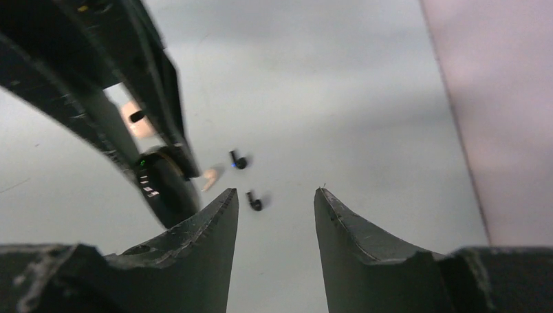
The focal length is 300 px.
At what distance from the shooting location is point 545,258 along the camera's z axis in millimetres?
34

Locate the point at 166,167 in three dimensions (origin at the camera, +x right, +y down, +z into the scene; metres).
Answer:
(-0.062, 0.006, 0.166)

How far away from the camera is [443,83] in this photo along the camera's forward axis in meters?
0.504

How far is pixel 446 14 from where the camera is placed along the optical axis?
490 millimetres

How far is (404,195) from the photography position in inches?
17.75

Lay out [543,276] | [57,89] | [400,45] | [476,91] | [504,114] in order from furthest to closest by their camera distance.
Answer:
[400,45] → [476,91] → [504,114] → [57,89] → [543,276]

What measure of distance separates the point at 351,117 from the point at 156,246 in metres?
0.421

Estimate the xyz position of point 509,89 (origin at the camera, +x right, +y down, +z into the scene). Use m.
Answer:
(0.323, -0.093, 0.406)

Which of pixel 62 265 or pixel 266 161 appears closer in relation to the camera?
pixel 62 265

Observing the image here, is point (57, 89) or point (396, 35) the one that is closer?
point (57, 89)

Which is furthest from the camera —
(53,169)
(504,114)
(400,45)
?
(400,45)

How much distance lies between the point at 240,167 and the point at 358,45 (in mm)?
283

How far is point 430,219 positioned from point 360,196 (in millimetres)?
119

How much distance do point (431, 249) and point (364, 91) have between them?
26.4 cm

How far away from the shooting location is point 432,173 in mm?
466

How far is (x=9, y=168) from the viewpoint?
37.0 cm

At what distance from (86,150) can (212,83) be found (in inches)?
7.54

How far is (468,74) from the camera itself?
0.464m

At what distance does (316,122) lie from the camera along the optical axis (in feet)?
1.477

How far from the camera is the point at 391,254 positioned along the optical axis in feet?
0.222

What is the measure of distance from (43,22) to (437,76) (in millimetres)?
541

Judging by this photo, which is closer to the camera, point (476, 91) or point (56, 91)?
point (56, 91)

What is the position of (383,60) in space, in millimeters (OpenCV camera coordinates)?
(178, -160, 492)
